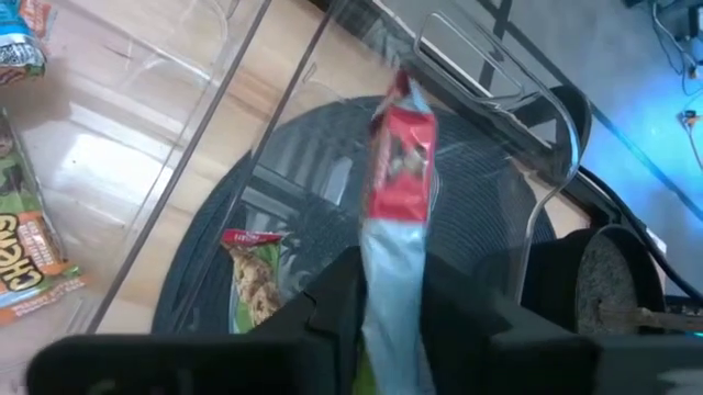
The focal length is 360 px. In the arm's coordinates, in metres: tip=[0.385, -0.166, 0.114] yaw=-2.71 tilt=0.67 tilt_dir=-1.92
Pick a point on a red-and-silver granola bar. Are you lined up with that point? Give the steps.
Red-and-silver granola bar: pixel (398, 188)
Going straight down, the gripper lands at: (277, 248)
Offset right in the image ≈ -0.012 m (as if seen from straight overhead; perspective puts the point's pixel right of the landing spot)
Offset up in the image ≈ 0.019 m
Image right, in the arm's axes = (cos(yaw), sin(yaw)) = (cos(-2.71), sin(-2.71)) = (-0.908, -0.418)
Image up, in the arm's axes = (-sin(yaw), cos(yaw)) = (0.418, -0.908)
Move = offset right * image right + offset up * image up = -0.012 * (-0.908, -0.418) + 0.019 * (0.418, -0.908) = (0.019, -0.012) m
Goal = tip + move = (0.385, -0.166) + (0.019, -0.012) = (0.404, -0.178) m
Length of the move = sqrt(0.019^2 + (-0.012)^2) = 0.022 m
Lined up (within 0.02 m)? 0.022 >= 0.02, so no
